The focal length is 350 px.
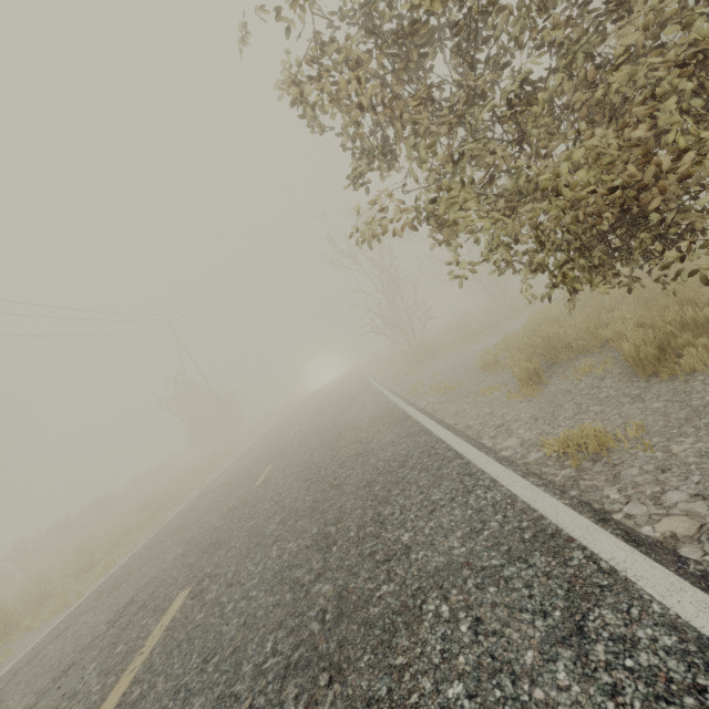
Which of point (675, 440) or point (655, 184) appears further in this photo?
point (655, 184)

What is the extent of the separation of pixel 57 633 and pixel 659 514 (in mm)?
7892

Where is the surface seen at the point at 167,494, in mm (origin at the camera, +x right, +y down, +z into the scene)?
(-8005, 6010, 15203)

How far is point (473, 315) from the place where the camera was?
2130 centimetres

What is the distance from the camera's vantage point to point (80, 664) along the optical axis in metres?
3.74

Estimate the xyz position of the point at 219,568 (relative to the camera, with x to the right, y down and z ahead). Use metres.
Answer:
(-1.60, 2.54, 4.20)

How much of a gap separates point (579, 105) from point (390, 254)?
56.9 feet

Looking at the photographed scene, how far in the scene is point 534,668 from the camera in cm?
152

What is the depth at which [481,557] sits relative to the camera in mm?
2299

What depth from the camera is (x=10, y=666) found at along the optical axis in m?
5.22

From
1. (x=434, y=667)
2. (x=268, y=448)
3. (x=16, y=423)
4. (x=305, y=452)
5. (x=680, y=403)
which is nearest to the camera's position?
(x=434, y=667)

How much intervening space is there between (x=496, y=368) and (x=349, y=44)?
618 centimetres

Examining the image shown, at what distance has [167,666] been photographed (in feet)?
9.28

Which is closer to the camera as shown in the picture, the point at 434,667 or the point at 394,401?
the point at 434,667

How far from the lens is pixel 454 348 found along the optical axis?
14.3m

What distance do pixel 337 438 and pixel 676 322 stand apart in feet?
20.2

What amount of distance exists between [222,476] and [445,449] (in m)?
10.2

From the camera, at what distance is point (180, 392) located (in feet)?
101

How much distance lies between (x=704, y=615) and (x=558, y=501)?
42.8 inches

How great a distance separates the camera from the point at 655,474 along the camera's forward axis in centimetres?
247

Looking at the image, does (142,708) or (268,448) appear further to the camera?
(268,448)

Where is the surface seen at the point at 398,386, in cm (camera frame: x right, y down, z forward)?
(152, 110, 1234)

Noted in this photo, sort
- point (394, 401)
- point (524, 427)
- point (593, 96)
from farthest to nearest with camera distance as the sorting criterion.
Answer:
point (394, 401)
point (524, 427)
point (593, 96)
